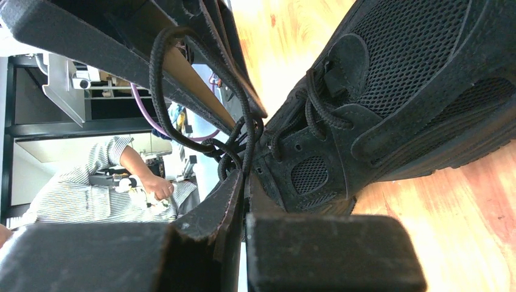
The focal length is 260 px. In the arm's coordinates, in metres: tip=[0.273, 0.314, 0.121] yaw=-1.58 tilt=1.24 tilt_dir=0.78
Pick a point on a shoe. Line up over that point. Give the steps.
Shoe: pixel (397, 111)
Where the gripper would land: (269, 172)
Gap right in the image ≈ 0.062 m
Gap up in the image ≈ 0.037 m
Image right, in the arm's axes = (cos(yaw), sin(yaw)) = (cos(-1.58), sin(-1.58)) = (-0.009, -1.000)
Image up, in the arm's axes = (-sin(yaw), cos(yaw)) = (1.000, -0.009)
Move = gap right * image right + gap up * image up = 0.062 * (-0.009, -1.000) + 0.037 * (1.000, -0.009) = (0.036, -0.062) m
Goal = tip + move = (0.273, 0.314) + (0.036, -0.062) = (0.309, 0.252) m
Length of the move = sqrt(0.036^2 + (-0.062)^2) = 0.072 m
Already lined up (within 0.02 m)? 0.072 >= 0.02, so no
